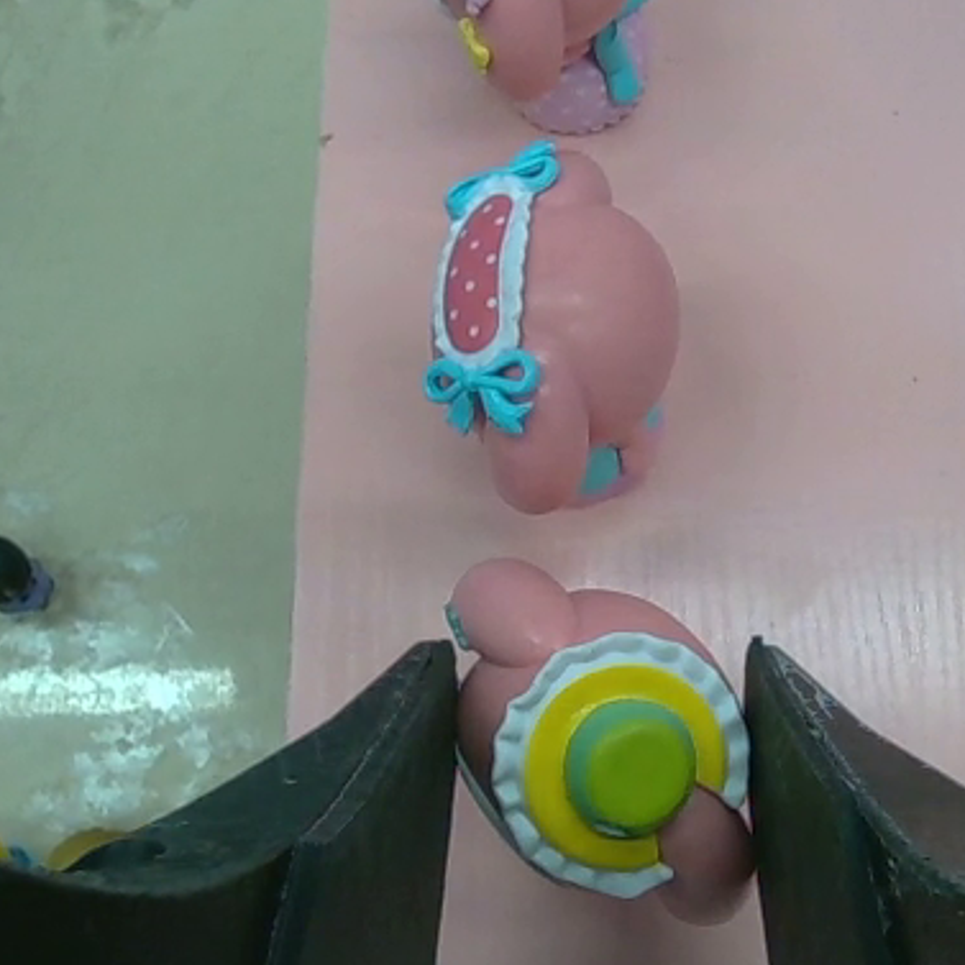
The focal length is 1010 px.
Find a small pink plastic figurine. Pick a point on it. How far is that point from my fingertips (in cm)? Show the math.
Where the fingertips would meet: pixel (602, 667), depth ≈ 14.9 cm
Small pink plastic figurine: pixel (605, 748), depth ≈ 12.2 cm
Ahead = object depth - fingertip depth = 12.2 - 14.9 = -2.7 cm
Right of the fingertips ≈ 0.1 cm
Down from the fingertips ≈ 0.7 cm
Distance = √(ahead² + right² + down²) = √((-2.7)² + 0.1² + 0.7²) = 2.8 cm
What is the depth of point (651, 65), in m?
0.215
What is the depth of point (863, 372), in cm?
19.8
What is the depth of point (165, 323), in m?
0.573
